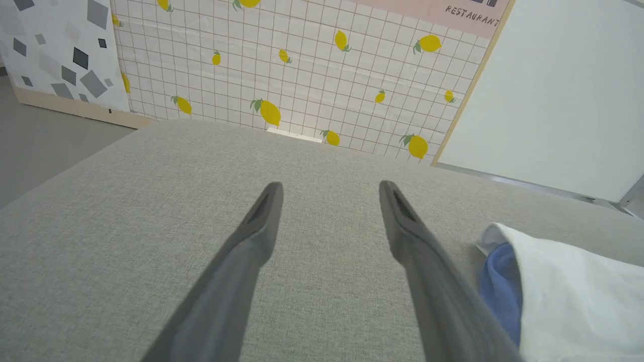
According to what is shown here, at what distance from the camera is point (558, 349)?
0.19 metres

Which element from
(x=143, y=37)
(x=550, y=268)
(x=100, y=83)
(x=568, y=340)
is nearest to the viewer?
(x=568, y=340)

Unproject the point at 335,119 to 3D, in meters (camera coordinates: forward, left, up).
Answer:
(0.941, -0.054, 0.203)

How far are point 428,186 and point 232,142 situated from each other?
321 mm

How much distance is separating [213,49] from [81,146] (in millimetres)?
640

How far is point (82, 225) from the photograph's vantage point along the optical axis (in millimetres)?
221

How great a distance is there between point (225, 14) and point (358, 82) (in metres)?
0.49

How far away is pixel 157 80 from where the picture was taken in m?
0.92

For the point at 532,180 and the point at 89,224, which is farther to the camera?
the point at 532,180

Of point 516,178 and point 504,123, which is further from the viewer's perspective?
point 516,178

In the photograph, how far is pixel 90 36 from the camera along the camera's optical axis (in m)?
0.84

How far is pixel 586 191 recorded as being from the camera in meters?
1.20

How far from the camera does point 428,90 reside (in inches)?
33.67

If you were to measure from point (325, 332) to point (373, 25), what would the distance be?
2.762ft

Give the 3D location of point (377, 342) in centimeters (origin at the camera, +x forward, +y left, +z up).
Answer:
(18.4, -4.3, -13.0)

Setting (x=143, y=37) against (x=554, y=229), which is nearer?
(x=554, y=229)

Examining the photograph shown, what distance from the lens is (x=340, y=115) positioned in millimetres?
930

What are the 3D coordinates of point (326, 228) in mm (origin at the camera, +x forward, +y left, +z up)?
(268, -6, -62)

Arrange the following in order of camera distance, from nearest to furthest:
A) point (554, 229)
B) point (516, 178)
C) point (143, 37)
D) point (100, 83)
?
point (554, 229)
point (143, 37)
point (100, 83)
point (516, 178)

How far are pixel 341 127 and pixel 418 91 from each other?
0.30m

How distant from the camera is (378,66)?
82.7 centimetres

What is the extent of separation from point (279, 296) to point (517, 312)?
0.21 metres

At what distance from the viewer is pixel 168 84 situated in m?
0.93
